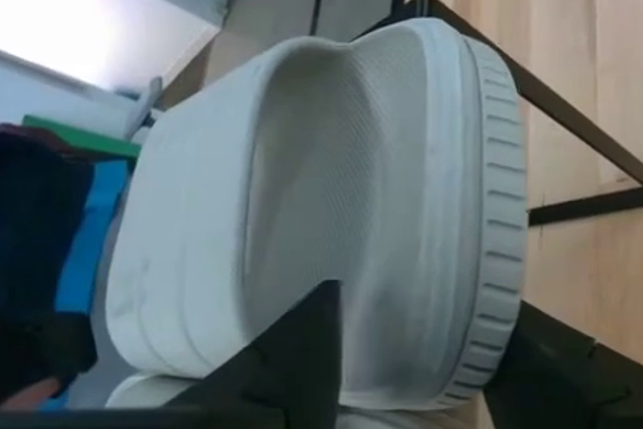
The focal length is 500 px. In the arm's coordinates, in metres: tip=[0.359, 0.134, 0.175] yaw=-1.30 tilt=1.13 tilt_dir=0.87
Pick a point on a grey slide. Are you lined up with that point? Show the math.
Grey slide: at (344, 219)
Going straight down, the gripper lands at: (418, 299)
Gap right in the image: about -0.018 m
Gap up in the image: about 0.025 m
Image right, in the arm's axes = (cos(yaw), sin(yaw)) = (cos(-1.30), sin(-1.30)) = (0.267, -0.964)
Image up, in the arm's axes = (-sin(yaw), cos(yaw)) = (0.964, 0.267)
Move = gap right * image right + gap up * image up = -0.018 * (0.267, -0.964) + 0.025 * (0.964, 0.267) = (0.019, 0.024) m
Target = tip + move = (0.359, 0.134) + (0.019, 0.024) = (0.378, 0.158) m
Distance to move = sqrt(0.019^2 + 0.024^2) = 0.031 m
Lined up (within 0.02 m)? 0.031 >= 0.02, so no
